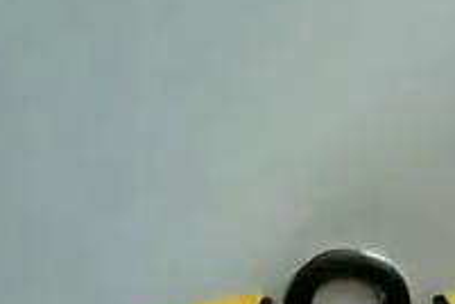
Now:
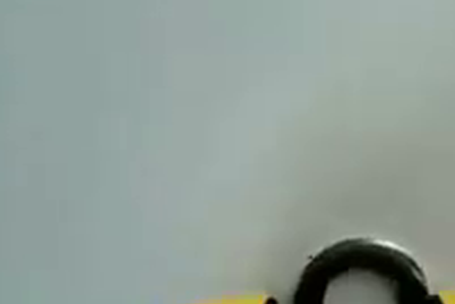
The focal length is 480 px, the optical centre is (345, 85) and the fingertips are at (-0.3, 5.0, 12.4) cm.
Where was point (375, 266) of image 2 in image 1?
[361, 274]
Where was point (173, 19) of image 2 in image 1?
[169, 47]
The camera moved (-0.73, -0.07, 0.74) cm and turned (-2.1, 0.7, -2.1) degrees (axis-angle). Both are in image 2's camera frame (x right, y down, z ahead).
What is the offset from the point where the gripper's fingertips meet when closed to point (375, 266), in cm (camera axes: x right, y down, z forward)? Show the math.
Same point in image 1: (361, 274)
Lens distortion: large, but it mostly cancels out here
With the camera's turn undone = (361, 274) rotated by (2.1, -0.7, 2.1) degrees = (348, 254)
Shift in x = 348 - 375 = -27 px
Pixels from centre = 348 - 345 = 3 px
Depth = (focal length * move right - pixels from centre * move ahead) / shift = (480 * (-0.73) - 3 * 0.74) / (-27) = (-350.4 - 2.22) / (-27) = -352.62 / (-27) = 13.1 cm
Right of the camera ≈ 0.9 cm
Down from the camera ≈ 5.2 cm
Offset = (right, down, depth) - fingertips = (0.9, 5.2, 13.1) - (-0.3, 5.0, 12.4) = (1.2, 0.2, 0.7) cm
Would the fingertips close on that exact spot? maybe
